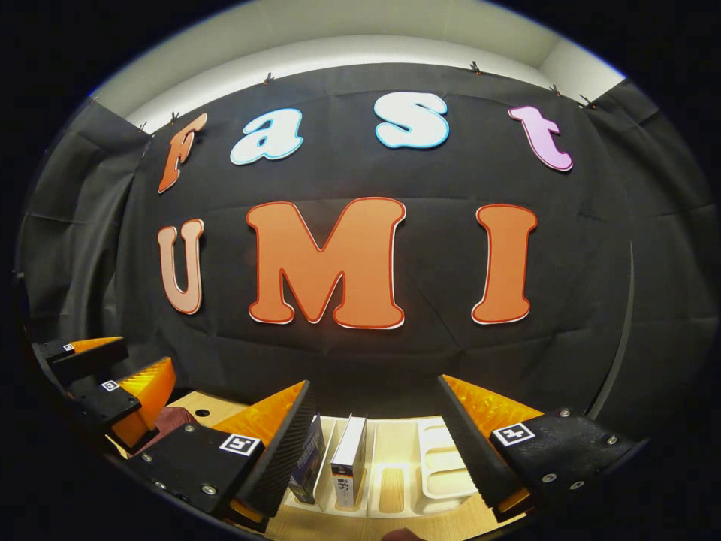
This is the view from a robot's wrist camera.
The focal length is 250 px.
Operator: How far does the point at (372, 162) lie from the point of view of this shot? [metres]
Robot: Maybe 0.50 m.
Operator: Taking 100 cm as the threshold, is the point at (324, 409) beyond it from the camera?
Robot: nope
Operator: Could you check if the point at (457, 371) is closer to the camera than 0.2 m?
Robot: nope
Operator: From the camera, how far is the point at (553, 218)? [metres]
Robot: It's 0.46 m away.
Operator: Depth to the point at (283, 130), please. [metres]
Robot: Approximately 0.54 m.
